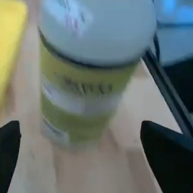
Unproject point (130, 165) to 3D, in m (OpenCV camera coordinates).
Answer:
(0.031, 0.066, 0.202)

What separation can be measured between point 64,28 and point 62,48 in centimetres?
1.0

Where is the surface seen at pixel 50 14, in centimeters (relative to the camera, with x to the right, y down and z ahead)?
(-2.4, -4.3, 10.5)

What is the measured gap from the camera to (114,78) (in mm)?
122

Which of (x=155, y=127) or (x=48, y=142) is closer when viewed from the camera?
(x=155, y=127)

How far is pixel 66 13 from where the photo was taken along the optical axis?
10.1 centimetres

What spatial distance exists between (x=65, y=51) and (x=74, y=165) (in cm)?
11.9

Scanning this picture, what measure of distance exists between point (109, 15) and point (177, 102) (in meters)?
0.188

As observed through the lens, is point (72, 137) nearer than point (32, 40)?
Yes

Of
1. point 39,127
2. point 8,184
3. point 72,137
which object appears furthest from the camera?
point 39,127

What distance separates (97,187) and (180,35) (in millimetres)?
1988

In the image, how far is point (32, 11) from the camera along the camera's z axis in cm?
32.2

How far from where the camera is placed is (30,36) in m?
0.284

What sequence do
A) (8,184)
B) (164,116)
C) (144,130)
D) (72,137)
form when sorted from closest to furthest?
(8,184), (144,130), (72,137), (164,116)

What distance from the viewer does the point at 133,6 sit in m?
0.102

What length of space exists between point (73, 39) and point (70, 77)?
24 mm

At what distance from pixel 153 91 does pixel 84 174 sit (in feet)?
0.452

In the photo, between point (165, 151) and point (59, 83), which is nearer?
point (165, 151)

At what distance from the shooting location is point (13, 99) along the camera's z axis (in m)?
0.215

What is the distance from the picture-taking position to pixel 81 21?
0.100 metres

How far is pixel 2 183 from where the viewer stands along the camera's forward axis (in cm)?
7.8

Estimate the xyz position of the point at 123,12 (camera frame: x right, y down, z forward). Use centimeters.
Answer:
(1.2, -4.0, 10.1)

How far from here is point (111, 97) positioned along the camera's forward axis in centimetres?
14.0
